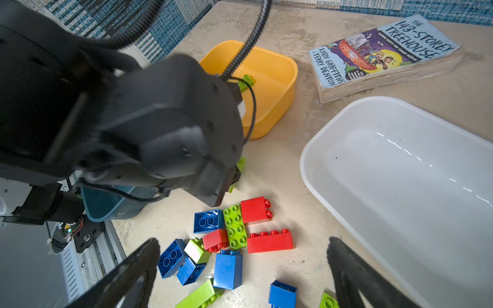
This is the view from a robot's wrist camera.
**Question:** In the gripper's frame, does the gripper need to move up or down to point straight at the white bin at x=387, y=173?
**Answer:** down

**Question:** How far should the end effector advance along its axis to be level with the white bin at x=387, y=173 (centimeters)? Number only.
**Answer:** 15.6

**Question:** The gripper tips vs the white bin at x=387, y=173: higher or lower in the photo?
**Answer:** lower

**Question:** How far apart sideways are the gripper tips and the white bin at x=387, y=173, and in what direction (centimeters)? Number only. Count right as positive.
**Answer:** 21.1

